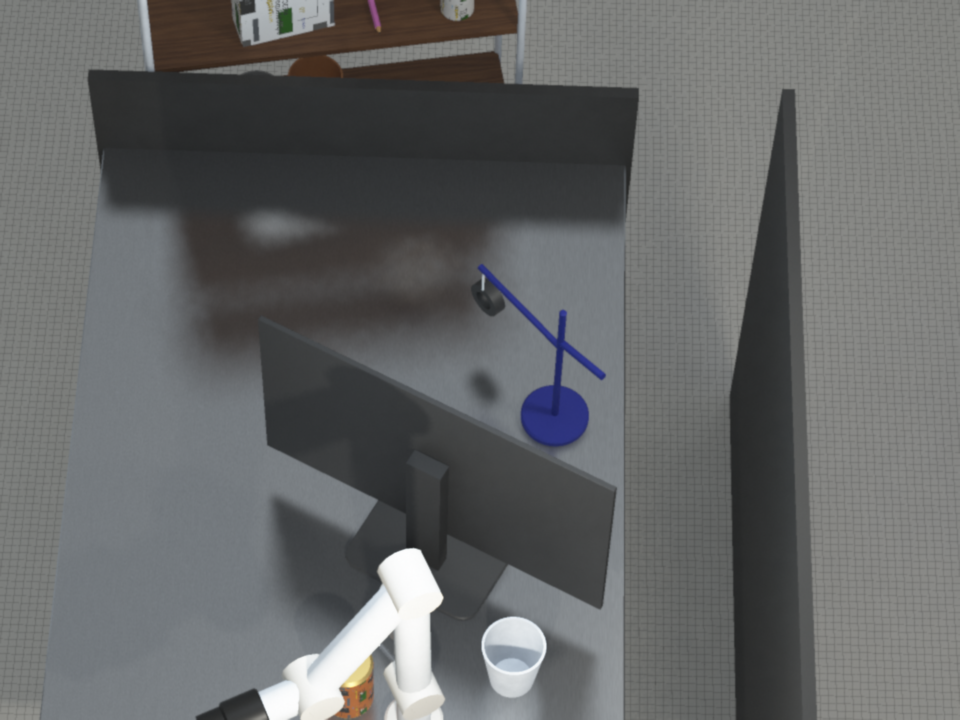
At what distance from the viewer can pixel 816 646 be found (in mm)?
5325

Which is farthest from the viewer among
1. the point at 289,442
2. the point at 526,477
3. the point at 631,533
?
the point at 631,533

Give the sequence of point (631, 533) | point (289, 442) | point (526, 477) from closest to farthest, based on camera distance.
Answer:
1. point (526, 477)
2. point (289, 442)
3. point (631, 533)

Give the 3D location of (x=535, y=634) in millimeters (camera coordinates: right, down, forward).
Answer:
(79, 392, 4411)

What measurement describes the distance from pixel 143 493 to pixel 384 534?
0.369 meters

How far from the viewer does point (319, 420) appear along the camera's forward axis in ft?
14.529

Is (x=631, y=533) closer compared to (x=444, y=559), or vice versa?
(x=444, y=559)

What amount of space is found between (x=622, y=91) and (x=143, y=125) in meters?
0.763

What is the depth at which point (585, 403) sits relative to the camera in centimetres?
470.5

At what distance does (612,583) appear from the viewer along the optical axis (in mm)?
4556

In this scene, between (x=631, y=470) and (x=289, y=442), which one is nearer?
(x=289, y=442)

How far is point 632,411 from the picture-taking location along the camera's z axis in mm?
5569

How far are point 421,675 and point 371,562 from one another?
0.360 m

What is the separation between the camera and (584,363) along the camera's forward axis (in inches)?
176.74

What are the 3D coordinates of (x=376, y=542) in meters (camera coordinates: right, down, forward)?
(-0.153, 0.270, 4.573)

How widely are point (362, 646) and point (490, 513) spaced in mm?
378

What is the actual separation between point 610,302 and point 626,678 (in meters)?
0.789

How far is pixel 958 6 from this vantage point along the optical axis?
6080 millimetres

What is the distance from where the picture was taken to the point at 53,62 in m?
5.959

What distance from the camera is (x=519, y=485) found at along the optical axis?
4.274 meters

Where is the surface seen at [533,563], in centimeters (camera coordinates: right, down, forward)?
(7.7, 29.2, 443.6)

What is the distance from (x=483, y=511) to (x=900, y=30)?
2.037m
